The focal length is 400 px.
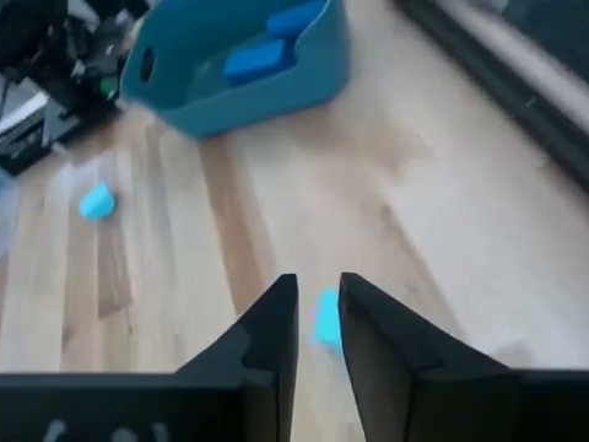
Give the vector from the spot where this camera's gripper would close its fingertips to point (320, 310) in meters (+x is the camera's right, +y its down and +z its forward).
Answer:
(0.008, 0.031, 0.119)

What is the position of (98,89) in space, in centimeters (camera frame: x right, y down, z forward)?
(-24.3, -16.3, 48.5)

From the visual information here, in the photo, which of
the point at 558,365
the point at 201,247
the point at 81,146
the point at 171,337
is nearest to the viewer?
the point at 558,365

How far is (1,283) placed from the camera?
42.6 centimetres

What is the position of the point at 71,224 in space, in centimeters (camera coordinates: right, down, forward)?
(-24.3, 0.3, 42.3)

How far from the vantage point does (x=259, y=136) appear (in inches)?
14.32

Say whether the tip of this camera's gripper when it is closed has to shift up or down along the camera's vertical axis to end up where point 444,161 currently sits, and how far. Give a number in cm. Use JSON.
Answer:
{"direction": "up", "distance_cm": 6.0}

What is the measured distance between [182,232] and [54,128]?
28.0 centimetres

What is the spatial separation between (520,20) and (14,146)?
58.8 cm

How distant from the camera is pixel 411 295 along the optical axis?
9.46 inches

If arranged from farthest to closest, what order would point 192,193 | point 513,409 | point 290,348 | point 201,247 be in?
1. point 192,193
2. point 201,247
3. point 290,348
4. point 513,409

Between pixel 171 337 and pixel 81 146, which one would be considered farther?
pixel 81 146

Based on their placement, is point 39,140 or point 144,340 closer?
point 144,340

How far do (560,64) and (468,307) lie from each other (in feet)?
0.575

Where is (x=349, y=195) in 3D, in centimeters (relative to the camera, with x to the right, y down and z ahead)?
(3.9, -1.8, 29.3)

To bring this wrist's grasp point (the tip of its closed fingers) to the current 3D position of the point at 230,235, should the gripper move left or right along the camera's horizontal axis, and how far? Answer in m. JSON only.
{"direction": "left", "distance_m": 0.059}

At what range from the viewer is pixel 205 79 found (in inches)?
17.13

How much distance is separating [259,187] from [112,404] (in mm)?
302

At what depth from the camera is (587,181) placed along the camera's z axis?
0.227 meters

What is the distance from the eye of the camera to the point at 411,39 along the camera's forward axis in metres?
0.341

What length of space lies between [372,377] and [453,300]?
0.172 m

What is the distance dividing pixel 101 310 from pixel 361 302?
1.060 ft

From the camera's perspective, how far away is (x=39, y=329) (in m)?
0.364

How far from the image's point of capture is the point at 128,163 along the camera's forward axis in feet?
1.417

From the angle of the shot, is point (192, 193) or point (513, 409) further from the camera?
point (192, 193)

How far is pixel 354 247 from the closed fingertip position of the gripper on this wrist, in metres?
0.166

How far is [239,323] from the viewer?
0.074 meters
